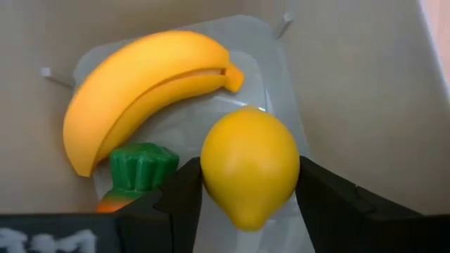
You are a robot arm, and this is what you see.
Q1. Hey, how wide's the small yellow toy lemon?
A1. 0.041 meters

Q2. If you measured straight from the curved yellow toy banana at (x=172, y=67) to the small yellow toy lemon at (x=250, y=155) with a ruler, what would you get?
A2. 0.053 meters

